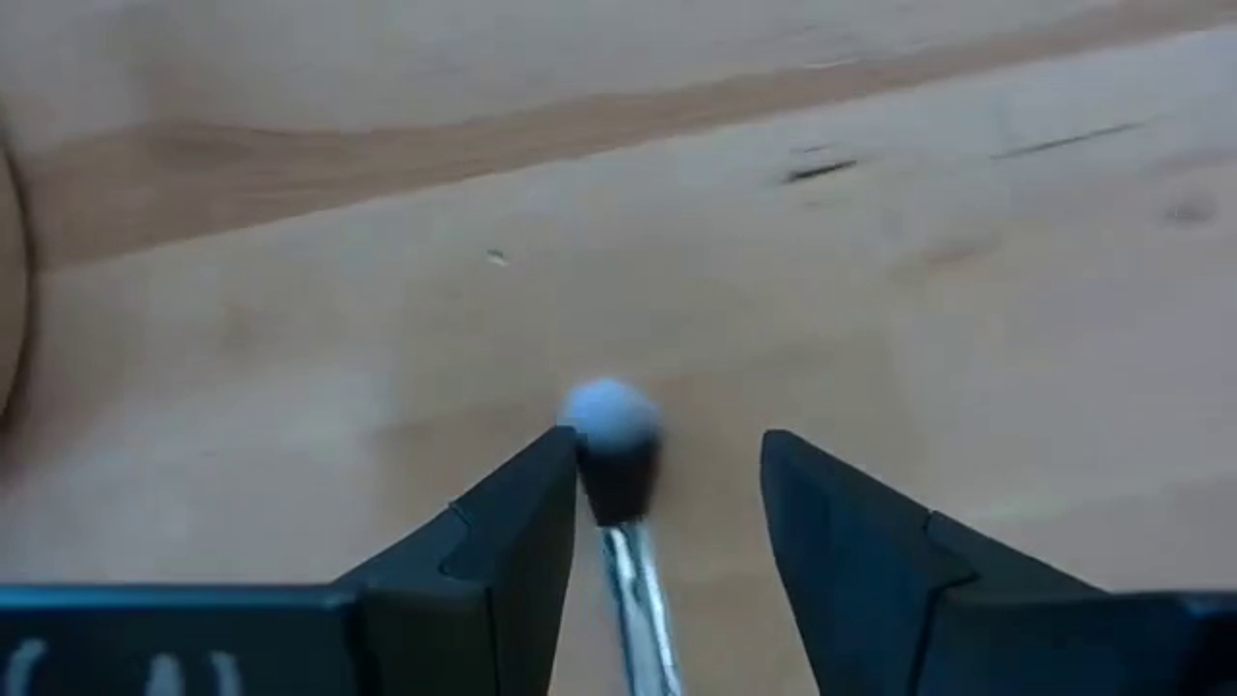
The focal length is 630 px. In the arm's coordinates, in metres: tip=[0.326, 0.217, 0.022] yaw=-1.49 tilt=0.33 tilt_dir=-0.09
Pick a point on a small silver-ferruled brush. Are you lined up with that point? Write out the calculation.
Small silver-ferruled brush: at (611, 414)
Going straight down, the gripper lands at: (675, 457)
Error right in the image ≈ -0.011 m
Error up in the image ≈ 0.008 m
Image right, in the arm's axes = (cos(yaw), sin(yaw)) = (cos(-1.49), sin(-1.49)) = (0.081, -0.997)
Image up, in the arm's axes = (-sin(yaw), cos(yaw)) = (0.997, 0.081)
Move = error right · image right + error up · image up = -0.011 · (0.081, -0.997) + 0.008 · (0.997, 0.081) = (0.007, 0.012) m
New position = tip + move = (0.326, 0.217) + (0.007, 0.012) = (0.333, 0.229) m
Distance to move = √(0.007² + 0.012²) = 0.014 m
Lined up (within 0.02 m)? 0.014 < 0.02, so yes
